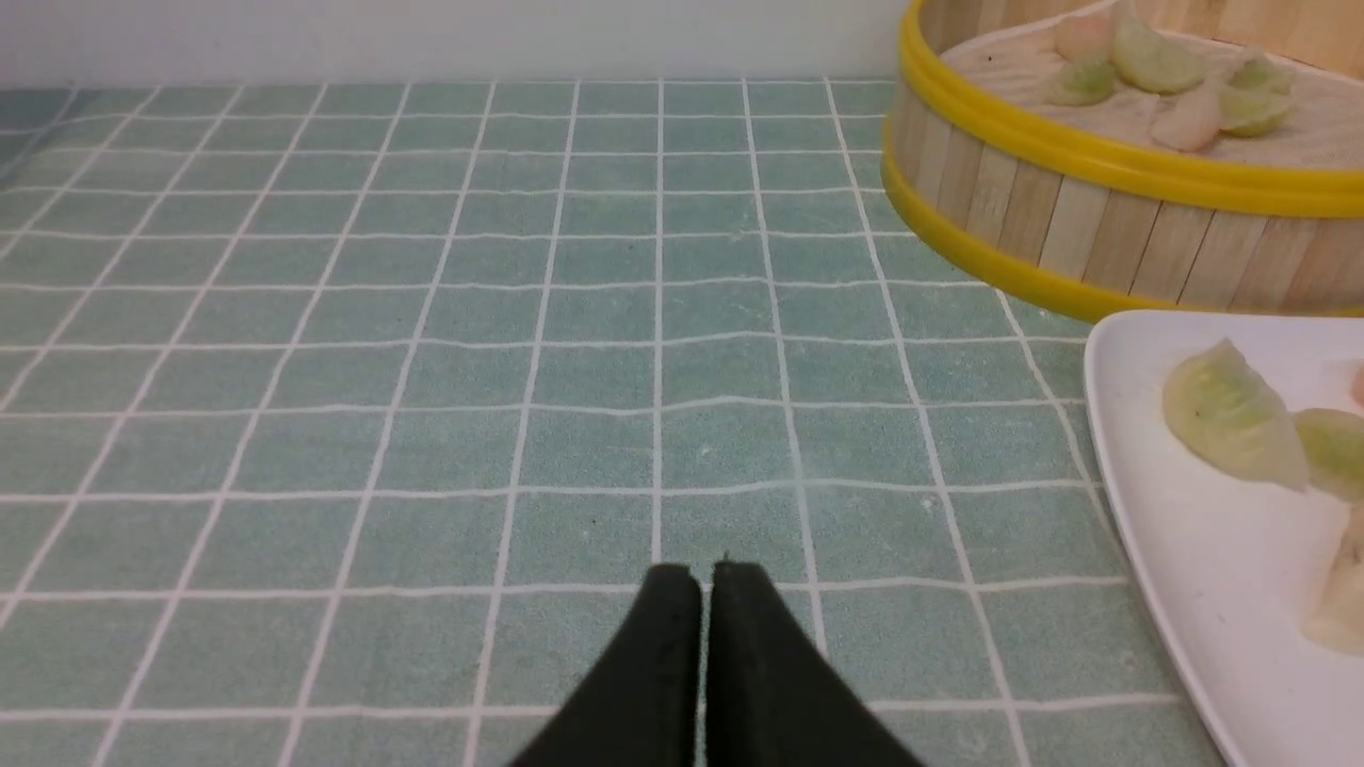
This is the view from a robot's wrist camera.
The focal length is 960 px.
**distance camera the pale green dumpling near [1229, 422]
1) 12 inches
2) 26 inches**
1)

**narrower than 0.5 inches, the pale green dumpling near [1229, 422]?
1) No
2) Yes**
1)

